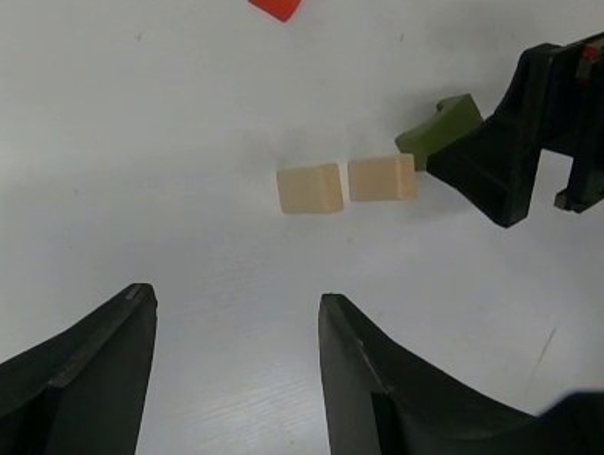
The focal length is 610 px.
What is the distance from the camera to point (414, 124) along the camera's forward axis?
47.8 cm

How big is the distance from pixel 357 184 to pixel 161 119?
0.147 metres

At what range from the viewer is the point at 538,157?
1.110 ft

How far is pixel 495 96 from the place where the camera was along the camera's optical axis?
517 mm

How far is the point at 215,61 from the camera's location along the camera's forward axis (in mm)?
399

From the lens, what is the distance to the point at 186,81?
15.33 inches

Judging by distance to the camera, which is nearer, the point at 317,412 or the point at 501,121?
the point at 501,121

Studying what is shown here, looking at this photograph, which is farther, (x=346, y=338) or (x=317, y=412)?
(x=317, y=412)

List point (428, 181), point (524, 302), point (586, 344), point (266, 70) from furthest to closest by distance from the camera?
point (586, 344)
point (524, 302)
point (428, 181)
point (266, 70)

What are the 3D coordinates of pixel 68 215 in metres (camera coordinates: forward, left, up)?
(0.356, 0.140, 0.007)

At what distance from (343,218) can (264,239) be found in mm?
65

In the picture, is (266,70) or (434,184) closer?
(266,70)

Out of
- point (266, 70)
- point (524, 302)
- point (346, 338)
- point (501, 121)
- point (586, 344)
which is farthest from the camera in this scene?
point (586, 344)

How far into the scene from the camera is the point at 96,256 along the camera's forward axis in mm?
364

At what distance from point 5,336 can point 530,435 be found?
0.355 m

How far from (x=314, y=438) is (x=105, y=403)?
0.361 meters

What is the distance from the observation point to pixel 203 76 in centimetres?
39.5

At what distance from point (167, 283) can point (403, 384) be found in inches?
12.38

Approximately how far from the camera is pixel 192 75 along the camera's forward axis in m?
0.392

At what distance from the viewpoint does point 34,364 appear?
92mm

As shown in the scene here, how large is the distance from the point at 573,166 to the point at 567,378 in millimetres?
300

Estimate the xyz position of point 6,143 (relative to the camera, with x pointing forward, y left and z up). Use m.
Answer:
(0.338, 0.170, 0.049)

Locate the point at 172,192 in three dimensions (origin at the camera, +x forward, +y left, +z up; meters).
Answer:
(0.387, 0.084, 0.022)
